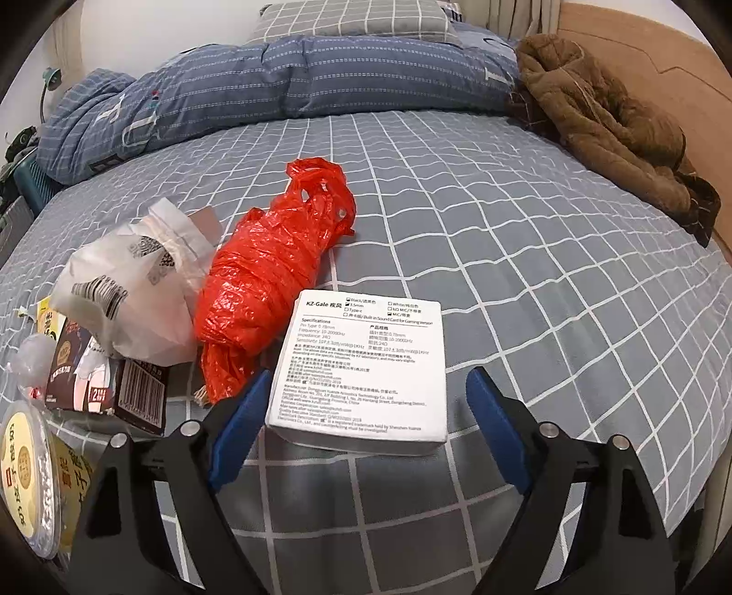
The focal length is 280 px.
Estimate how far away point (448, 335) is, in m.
0.168
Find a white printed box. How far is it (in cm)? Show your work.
Position in the image: (362, 366)
Endpoints: (276, 364), (446, 380)
Size in the image = sqrt((446 - 276)^2 + (380 - 364)^2) = 171 px
True size ≈ 7.1 cm
Depth = focal length * true size / size in the image = 280 * 7.1 / 171 = 11.6 cm
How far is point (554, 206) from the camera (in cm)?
26.7
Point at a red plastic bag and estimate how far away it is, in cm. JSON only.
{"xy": [275, 275], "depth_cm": 13.4}
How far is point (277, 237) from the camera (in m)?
0.146
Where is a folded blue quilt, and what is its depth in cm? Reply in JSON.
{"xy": [229, 83], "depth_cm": 43.1}
